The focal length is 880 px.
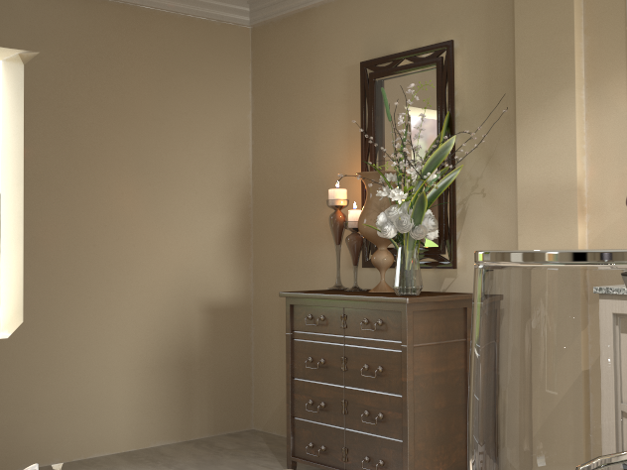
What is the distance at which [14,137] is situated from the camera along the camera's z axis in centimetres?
429

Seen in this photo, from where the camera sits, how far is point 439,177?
11.6 ft

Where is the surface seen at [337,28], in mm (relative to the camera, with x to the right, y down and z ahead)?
(123, -1041, 4408)

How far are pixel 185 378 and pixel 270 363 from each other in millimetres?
463

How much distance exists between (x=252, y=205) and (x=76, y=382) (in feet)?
4.41

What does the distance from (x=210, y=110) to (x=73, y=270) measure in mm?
1144

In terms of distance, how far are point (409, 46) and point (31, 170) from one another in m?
1.85

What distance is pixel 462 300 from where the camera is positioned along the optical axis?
11.7 ft

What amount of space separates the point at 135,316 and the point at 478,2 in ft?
7.52

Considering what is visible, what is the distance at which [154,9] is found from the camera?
182 inches

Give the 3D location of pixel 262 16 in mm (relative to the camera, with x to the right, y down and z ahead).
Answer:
(-280, -1209, 4871)

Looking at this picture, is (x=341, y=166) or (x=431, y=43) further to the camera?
(x=341, y=166)

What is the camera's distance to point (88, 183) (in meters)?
4.39

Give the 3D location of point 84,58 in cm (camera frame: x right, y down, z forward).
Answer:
(-111, -86, 439)

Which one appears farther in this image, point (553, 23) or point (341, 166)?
point (341, 166)

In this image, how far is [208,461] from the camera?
4234 millimetres

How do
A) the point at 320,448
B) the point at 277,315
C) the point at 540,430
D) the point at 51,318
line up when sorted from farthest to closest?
the point at 277,315
the point at 51,318
the point at 320,448
the point at 540,430

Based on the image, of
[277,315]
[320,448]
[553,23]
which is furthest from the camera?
[277,315]

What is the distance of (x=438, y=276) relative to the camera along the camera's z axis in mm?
3863

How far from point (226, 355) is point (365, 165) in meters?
1.40

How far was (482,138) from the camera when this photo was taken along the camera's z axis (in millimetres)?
3663

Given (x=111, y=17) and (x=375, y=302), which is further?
(x=111, y=17)

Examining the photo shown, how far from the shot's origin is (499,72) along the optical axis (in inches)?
141
